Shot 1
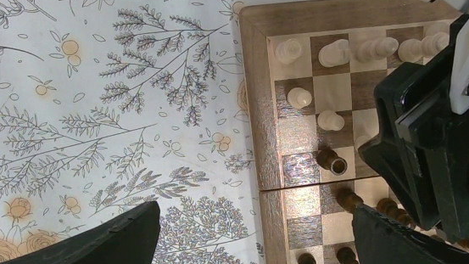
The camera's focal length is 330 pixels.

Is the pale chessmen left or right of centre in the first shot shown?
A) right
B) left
A
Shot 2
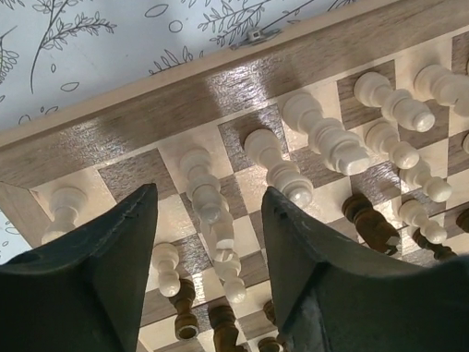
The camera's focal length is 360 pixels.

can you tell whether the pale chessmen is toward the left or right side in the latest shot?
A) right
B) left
A
